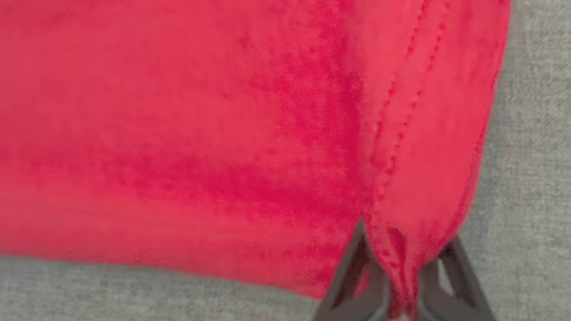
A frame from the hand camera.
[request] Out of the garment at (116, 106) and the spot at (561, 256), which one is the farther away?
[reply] The garment at (116, 106).
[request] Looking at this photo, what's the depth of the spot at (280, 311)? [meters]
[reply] 0.133 m.
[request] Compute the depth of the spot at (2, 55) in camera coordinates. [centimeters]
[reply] 16.0 cm.
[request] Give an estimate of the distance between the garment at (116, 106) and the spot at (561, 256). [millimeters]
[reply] 116 mm.
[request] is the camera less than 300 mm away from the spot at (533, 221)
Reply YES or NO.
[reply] YES.
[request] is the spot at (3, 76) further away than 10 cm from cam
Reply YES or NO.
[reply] YES.
